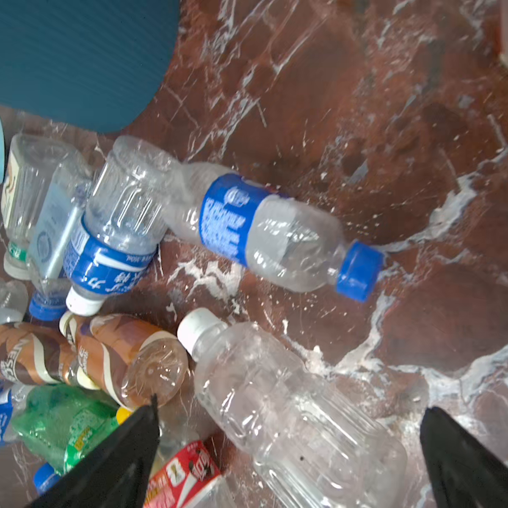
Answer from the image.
Q: Work out how far the gripper fingertips are from the white cap at (x=83, y=305). (Unit: inches) A rough figure will do. Reply in plain English.
A: Distance is 10 inches.
Q: How far does the hand need to go straight ahead to be even with the blue-labelled bottle at (x=120, y=231) in inches? A rough figure will do. Reply in plain English.
A: Still 6 inches.
Q: Determine whether the blue-labelled bottle at (x=120, y=231) is positioned to the right of the gripper in the frame. Return a boolean.
A: false
